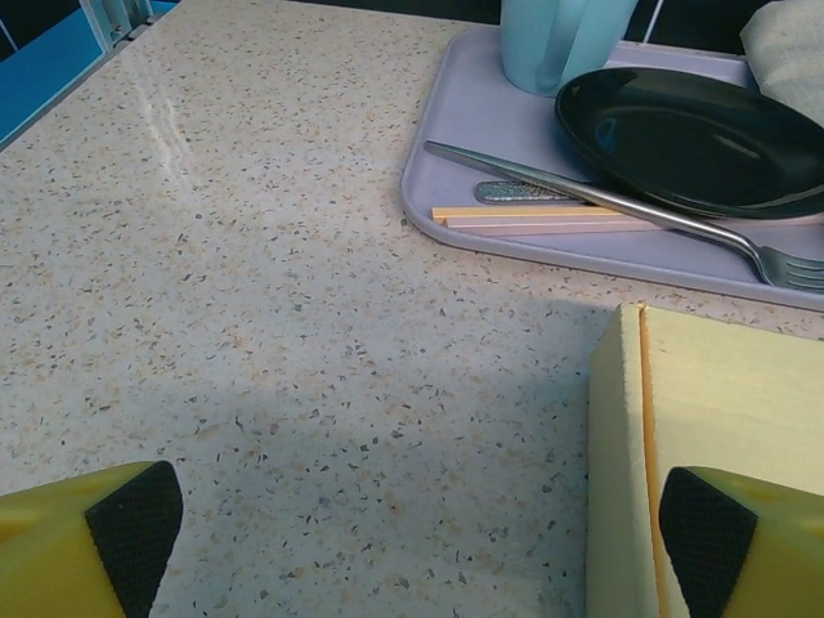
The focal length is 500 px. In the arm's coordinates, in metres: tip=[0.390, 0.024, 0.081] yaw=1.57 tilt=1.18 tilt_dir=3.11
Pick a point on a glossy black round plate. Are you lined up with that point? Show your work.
Glossy black round plate: pixel (683, 129)
Going straight down, the gripper lands at: (403, 580)
Gap right in the picture ≈ 0.151 m
Gap up in the picture ≈ 0.228 m
Picture right, in the arm's axes = (cos(yaw), sin(yaw)) = (cos(1.57), sin(1.57)) = (0.001, 1.000)
Picture up, in the arm's axes = (-sin(yaw), cos(yaw)) = (-1.000, 0.001)
Move = gap right × picture right + gap up × picture up = 0.151 × (0.001, 1.000) + 0.228 × (-1.000, 0.001) = (-0.228, 0.151) m
New position = tip + move = (0.390, 0.024) + (-0.228, 0.151) = (0.162, 0.175) m
Distance to move = √((-0.228)² + 0.151²) = 0.273 m
Lined up (within 0.02 m)? 0.273 ≥ 0.02, so no
